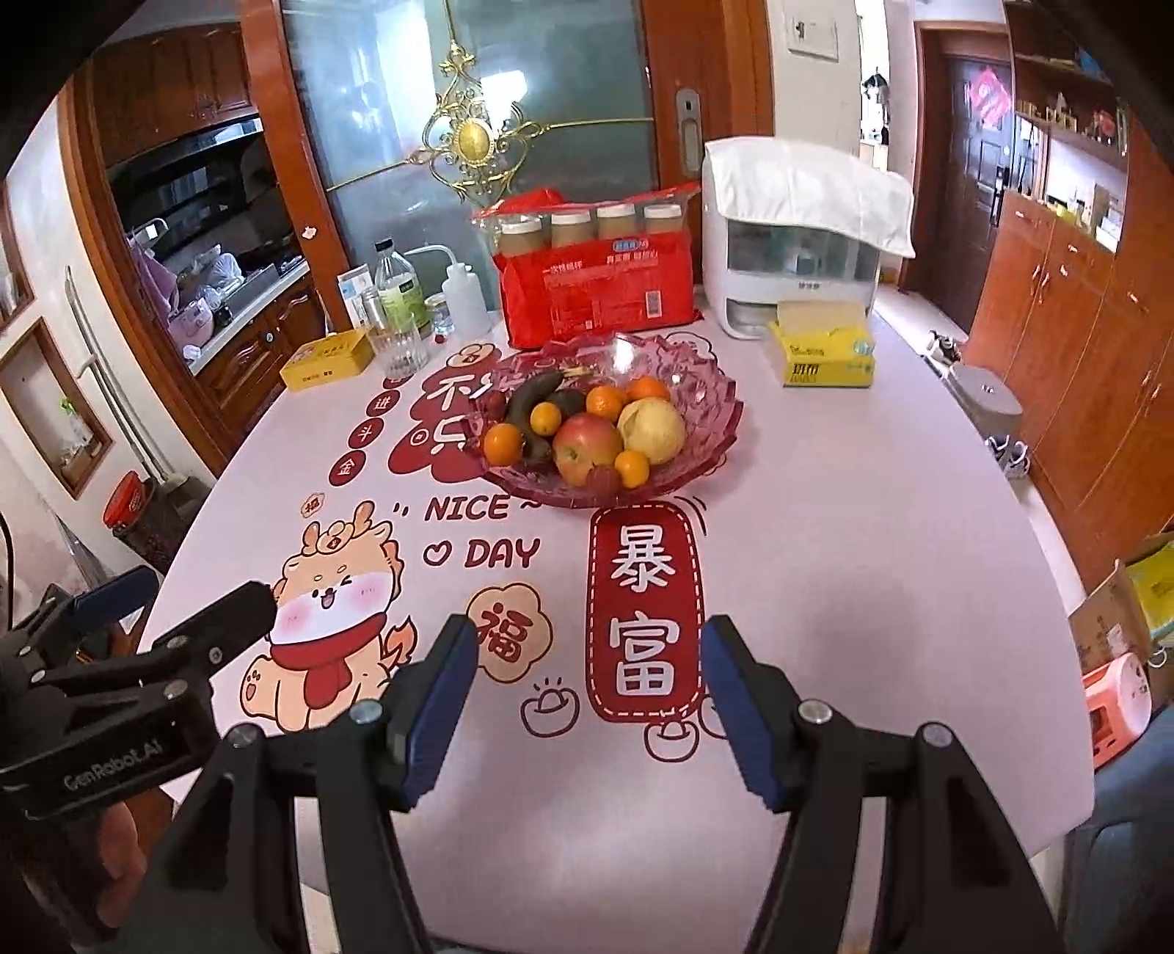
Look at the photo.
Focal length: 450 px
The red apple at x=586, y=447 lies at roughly 40.6 cm from the camera.
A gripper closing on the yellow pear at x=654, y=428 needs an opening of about 6.2 cm.
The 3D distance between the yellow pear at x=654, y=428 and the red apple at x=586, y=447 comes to 6.4 cm.
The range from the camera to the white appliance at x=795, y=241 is 47.2 cm.
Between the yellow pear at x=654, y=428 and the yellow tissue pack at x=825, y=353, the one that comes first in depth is the yellow pear.
